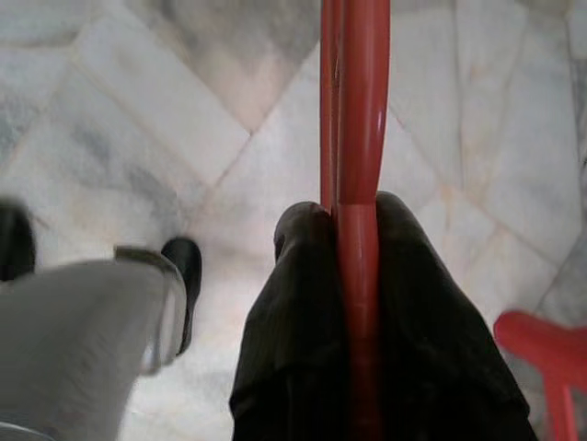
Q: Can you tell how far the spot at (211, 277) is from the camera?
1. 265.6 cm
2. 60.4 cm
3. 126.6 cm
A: 2.
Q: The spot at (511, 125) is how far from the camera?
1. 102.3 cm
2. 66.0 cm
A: 2.
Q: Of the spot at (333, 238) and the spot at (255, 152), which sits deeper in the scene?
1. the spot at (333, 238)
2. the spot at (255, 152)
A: 2.
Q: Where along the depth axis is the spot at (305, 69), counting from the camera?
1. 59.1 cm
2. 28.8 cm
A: 1.
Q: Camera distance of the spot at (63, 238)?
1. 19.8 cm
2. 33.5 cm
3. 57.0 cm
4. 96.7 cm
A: 3.
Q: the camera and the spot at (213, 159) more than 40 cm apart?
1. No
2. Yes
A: 2.
